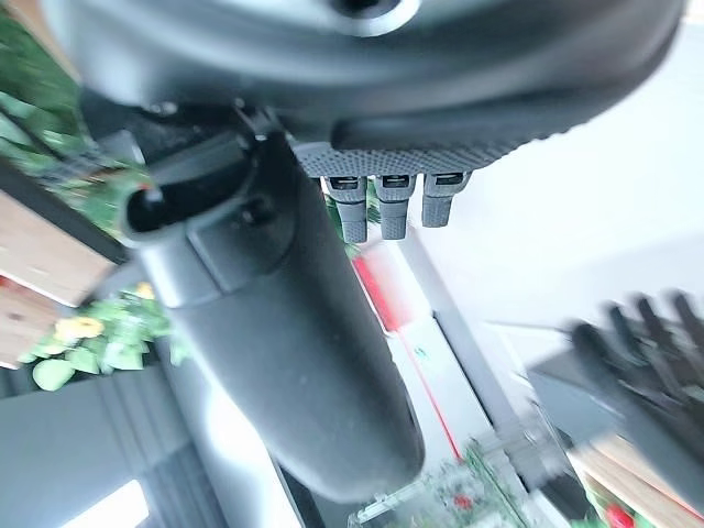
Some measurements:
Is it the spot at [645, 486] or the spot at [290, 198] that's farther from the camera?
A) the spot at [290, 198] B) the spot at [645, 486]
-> B
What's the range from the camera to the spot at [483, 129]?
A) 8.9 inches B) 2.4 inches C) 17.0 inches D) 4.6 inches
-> B
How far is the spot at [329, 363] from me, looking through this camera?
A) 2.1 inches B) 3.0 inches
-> B
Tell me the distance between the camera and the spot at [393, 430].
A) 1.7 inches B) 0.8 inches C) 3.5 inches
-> C
